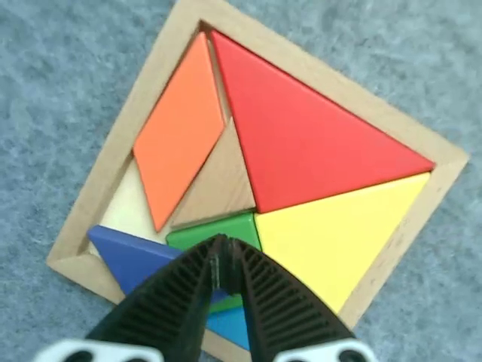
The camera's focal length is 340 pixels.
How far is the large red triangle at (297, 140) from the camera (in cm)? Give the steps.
True span ≈ 4.7 cm
Edge pixels: (257, 206), (324, 96)
Span in the image = √((324 − 257)² + (206 − 96)²) = 129 px
Depth = focal length × true span ÷ span in the image = 340 × 4.7 ÷ 129 = 12.4 cm
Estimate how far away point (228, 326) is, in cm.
13.7
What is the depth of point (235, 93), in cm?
12.2
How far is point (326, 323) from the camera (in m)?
0.09
